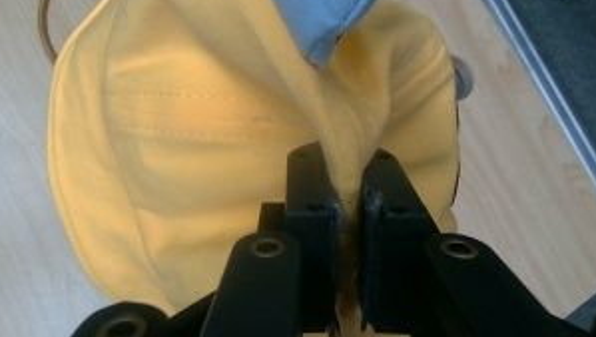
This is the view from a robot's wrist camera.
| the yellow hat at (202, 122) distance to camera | 0.109 meters |
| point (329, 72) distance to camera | 0.089 meters |
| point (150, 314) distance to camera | 0.061 meters |
